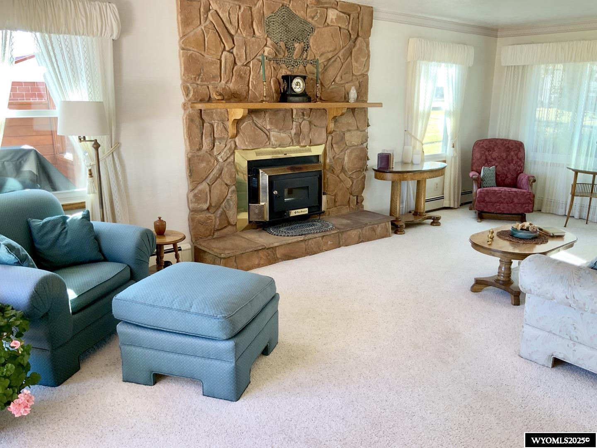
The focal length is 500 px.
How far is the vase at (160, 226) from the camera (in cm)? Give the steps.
Opposite edges: (159, 216), (159, 235)
True span ≈ 14.6 cm
Span in the image = 235 - 216 = 19 px
Distance = focal length · true span / span in the image = 500 · 14.6 / 19 = 384.2 cm
